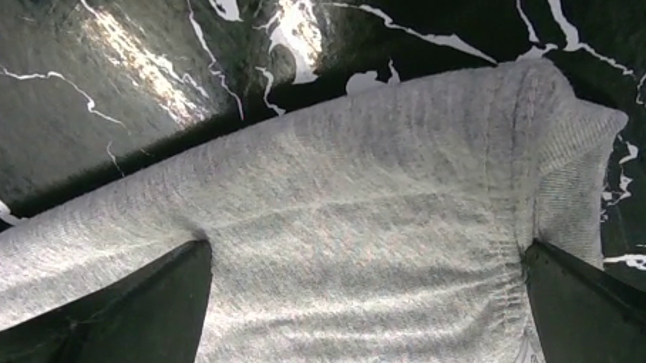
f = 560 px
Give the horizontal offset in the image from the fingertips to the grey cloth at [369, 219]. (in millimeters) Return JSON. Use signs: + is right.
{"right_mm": 1}
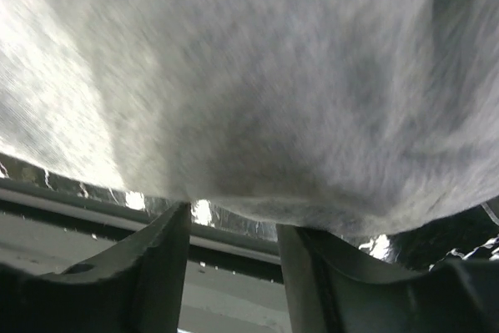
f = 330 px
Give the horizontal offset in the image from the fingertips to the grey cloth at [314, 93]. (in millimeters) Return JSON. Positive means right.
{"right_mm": 19}
